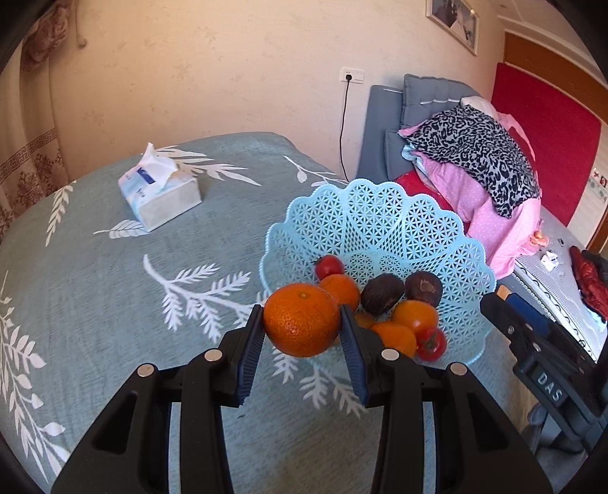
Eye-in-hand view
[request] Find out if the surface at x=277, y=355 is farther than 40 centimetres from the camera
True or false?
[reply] False.
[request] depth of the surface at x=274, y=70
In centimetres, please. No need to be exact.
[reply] Approximately 87 centimetres.
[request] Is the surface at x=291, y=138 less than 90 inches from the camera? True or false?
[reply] True.
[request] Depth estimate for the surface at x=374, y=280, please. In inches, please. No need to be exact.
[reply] Approximately 7 inches.
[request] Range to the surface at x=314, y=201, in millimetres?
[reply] Approximately 237 millimetres.
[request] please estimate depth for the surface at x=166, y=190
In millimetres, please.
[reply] Approximately 251 millimetres.
